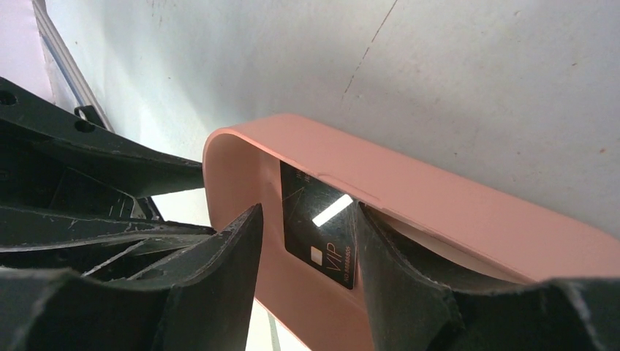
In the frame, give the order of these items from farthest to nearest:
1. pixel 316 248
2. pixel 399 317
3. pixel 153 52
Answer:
pixel 153 52 > pixel 316 248 > pixel 399 317

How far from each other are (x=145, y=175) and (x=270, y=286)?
0.329ft

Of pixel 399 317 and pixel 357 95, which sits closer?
pixel 399 317

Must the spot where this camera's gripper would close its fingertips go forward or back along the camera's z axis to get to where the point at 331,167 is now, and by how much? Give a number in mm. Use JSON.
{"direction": "back", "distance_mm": 41}

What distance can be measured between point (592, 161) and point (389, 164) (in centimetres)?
5.8

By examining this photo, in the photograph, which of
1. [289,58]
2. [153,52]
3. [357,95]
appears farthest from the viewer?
[153,52]

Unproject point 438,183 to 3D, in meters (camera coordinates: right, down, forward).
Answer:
(0.041, 0.003, 0.103)

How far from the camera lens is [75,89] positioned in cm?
49.4

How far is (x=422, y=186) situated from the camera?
0.101m

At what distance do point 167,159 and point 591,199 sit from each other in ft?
0.620

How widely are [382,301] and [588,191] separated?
0.069 m

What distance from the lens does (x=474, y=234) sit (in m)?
0.082

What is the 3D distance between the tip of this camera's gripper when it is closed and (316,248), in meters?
0.040

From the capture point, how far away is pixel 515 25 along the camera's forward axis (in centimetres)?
9.0

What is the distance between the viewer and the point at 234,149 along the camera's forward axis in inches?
6.57

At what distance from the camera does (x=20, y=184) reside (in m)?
0.161

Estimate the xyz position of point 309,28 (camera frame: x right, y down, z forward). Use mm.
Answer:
(-1, -66, 142)

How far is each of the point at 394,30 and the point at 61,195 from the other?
0.195m

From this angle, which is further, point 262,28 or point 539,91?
point 262,28

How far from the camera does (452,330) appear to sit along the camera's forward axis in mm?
54

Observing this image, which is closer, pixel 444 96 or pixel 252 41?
pixel 444 96

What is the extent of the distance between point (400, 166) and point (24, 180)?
0.188 metres

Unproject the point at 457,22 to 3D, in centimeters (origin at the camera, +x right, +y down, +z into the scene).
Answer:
(4.6, -4.9, 10.0)

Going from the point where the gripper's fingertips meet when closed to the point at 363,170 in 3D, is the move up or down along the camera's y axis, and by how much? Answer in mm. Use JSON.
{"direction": "up", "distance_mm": 19}

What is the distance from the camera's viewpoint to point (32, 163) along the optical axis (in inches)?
6.56

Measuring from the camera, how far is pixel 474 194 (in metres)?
0.099

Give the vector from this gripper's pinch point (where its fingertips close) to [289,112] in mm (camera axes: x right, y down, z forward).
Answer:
(-11, -51, 20)
